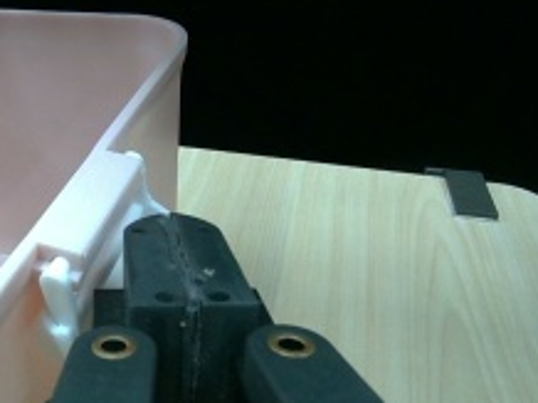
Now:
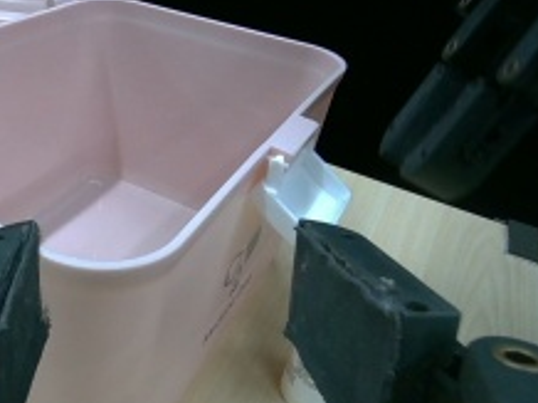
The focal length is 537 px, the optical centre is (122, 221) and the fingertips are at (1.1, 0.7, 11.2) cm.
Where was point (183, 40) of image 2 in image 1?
out of view
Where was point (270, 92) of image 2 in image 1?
[102, 90]
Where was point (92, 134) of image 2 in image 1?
out of view
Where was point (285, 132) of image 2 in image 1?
[65, 207]
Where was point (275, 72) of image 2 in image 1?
[101, 62]
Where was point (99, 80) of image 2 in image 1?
out of view
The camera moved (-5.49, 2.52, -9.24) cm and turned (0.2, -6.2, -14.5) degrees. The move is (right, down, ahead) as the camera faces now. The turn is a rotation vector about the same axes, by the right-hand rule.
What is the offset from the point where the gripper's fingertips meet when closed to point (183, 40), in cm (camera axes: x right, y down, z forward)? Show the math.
In image 1: out of view, so can't triangulate
Depth ~ 31.2 cm
Right of the camera = (x - centre x) * depth / focal length = (183 - 122) * 31.2 / 537 = 3.5 cm
Down from the camera = (y - centre y) * depth / focal length = (40 - 221) * 31.2 / 537 = -10.5 cm
From the fingertips = (right, down, depth) - fingertips = (3.5, -10.5, 31.2) - (1.1, 0.7, 11.2) = (2.4, -11.2, 20.0) cm
Would closing now pinch that exact spot? no
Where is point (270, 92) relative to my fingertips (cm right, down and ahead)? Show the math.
In image 1: (102, 90)
Lens distortion: small
Corrected for the turn = (102, 90) rotated by (-0.2, 6.2, 14.5) degrees = (193, 98)
Parallax in x = 193 - 270 = -77 px
Pixels from centre = 193 - 122 = 71 px
Depth = (focal length * move right - pixels from centre * move ahead) / parallax = (537 * (-5.49) - 71 * (-9.24)) / (-77) = (-2948.13 - (-656.04)) / (-77) = -2292.09 / (-77) = 29.8 cm
Right of the camera = (x - centre x) * depth / focal length = (270 - 122) * 29.8 / 537 = 8.2 cm
Down from the camera = (y - centre y) * depth / focal length = (92 - 221) * 29.8 / 537 = -7.2 cm
From the fingertips = (right, down, depth) - fingertips = (8.2, -7.2, 29.8) - (1.1, 0.7, 11.2) = (7.1, -7.9, 18.6) cm
Would closing now pinch that exact spot? no
